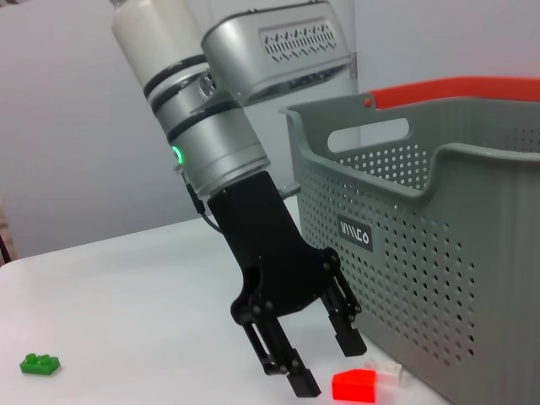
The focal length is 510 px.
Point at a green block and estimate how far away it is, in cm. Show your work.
Pixel: (44, 364)
Endpoints: (21, 363), (59, 366)
Size in pixels = √((59 - 21)² + (366 - 363)²) = 38 px
True size ≈ 3.5 cm
Depth = focal length × true size / size in pixels = 510 × 3.5 / 38 = 47.0 cm
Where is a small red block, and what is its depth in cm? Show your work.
Pixel: (353, 384)
Endpoints: (332, 386), (375, 386)
Size in pixels = 375 - 332 = 43 px
True size ≈ 3.3 cm
Depth = focal length × true size / size in pixels = 510 × 3.3 / 43 = 39.1 cm
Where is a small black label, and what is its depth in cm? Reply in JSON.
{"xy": [357, 232], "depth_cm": 43.2}
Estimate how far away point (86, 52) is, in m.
0.847
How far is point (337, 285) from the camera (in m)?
0.380
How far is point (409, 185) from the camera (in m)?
0.650
